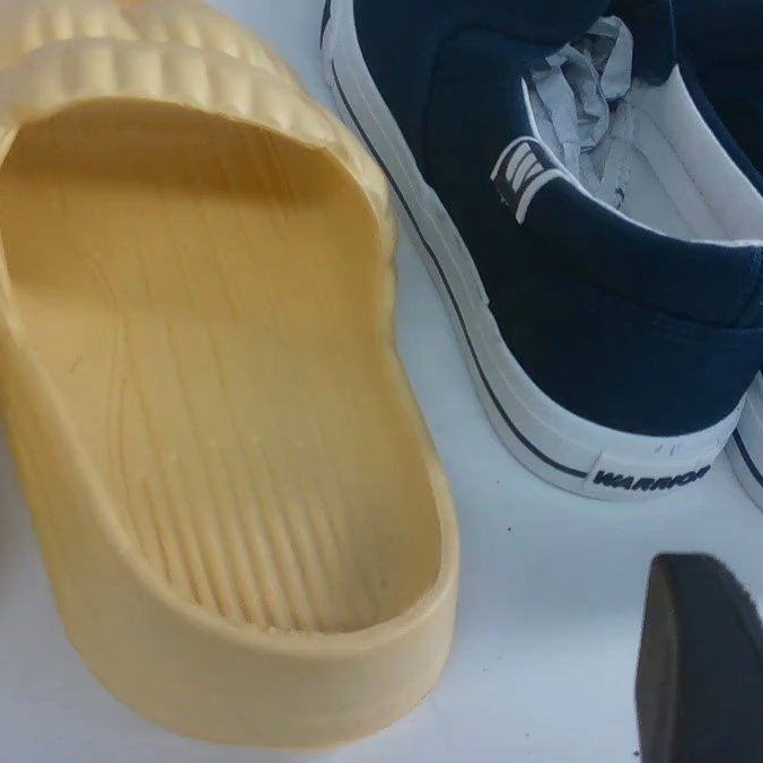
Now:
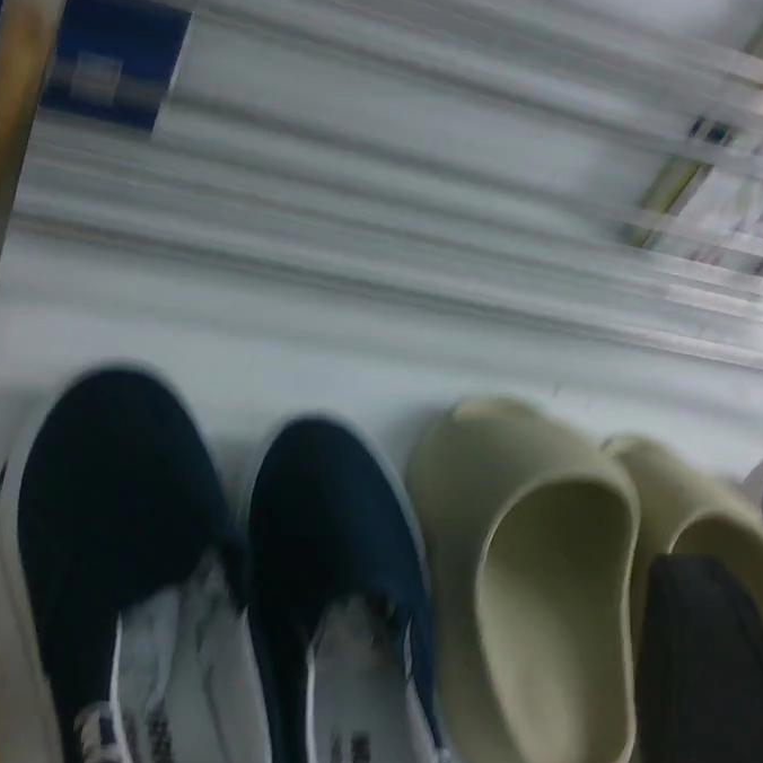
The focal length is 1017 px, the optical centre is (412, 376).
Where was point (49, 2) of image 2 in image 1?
out of view
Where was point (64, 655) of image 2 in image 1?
[457, 113]
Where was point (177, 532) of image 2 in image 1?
out of view
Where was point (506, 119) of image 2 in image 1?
out of view
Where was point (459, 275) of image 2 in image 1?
out of view
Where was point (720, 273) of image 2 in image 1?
out of view
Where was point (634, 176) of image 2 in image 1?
out of view
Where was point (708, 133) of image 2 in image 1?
out of view
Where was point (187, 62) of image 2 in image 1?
out of view
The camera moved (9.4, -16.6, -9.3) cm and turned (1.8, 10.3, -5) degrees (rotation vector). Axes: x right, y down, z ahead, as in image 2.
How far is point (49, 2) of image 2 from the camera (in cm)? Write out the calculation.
In image 1: out of view, so can't triangulate
Estimated depth ≈ 39.2 cm
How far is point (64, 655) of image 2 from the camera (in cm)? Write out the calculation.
In image 1: (457, 113)
Lens distortion: small
Corrected for the turn = (457, 113) rotated by (-1.8, -10.3, 5) degrees = (295, 142)
Disparity in y = 142 - 655 = -513 px
Pixels from centre = 142 - 376 = -234 px
Depth = (focal length · move down - pixels from centre · move ahead) / disparity = (1017 · (-16.6) - (-234) · (-9.3)) / (-513) = (-16882.2 - 2176.2) / (-513) = -19058.4 / (-513) = 37.2 cm
